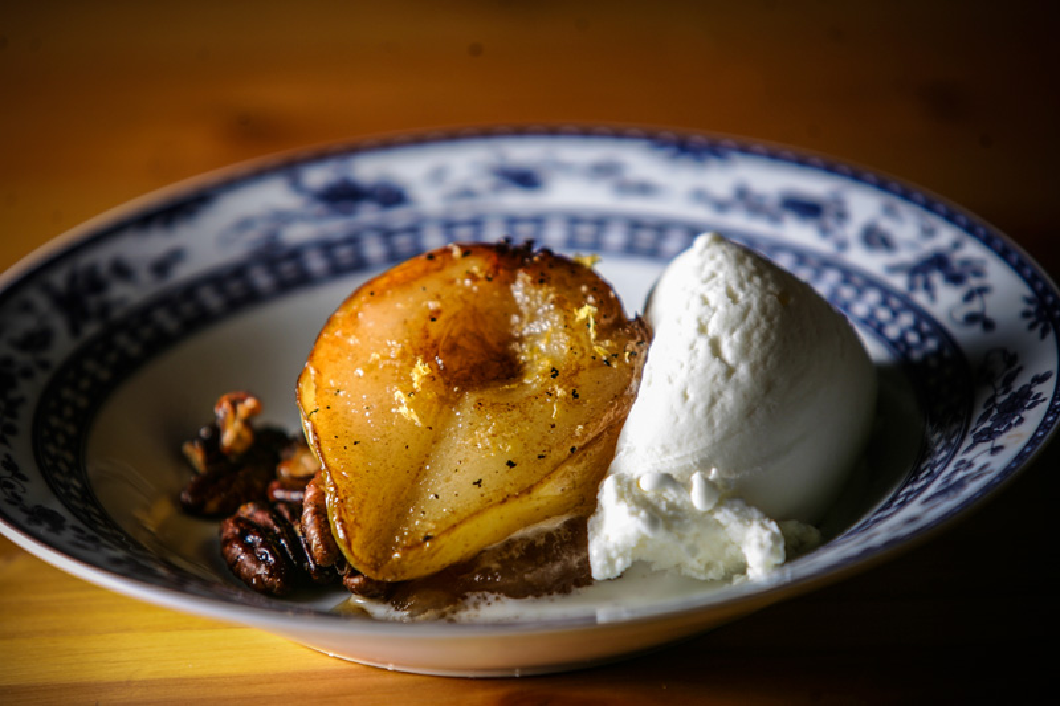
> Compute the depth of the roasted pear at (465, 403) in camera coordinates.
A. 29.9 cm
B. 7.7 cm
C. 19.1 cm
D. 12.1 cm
A
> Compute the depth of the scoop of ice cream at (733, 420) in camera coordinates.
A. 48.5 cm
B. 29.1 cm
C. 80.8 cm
B
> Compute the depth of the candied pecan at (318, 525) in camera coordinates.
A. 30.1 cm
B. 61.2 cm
A
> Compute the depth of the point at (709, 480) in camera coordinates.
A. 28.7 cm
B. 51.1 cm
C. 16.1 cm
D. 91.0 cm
A
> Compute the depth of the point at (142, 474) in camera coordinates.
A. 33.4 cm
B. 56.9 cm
A
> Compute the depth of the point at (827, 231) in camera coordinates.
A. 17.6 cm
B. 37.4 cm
B
